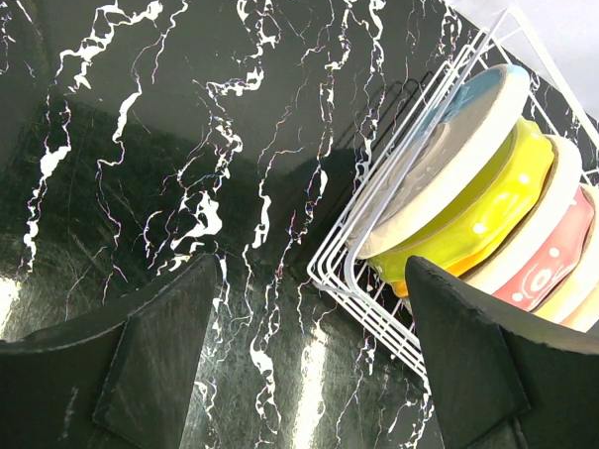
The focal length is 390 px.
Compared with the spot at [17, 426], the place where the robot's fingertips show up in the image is higher.
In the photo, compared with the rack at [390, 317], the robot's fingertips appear higher.
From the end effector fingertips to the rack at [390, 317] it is 16.6 cm.
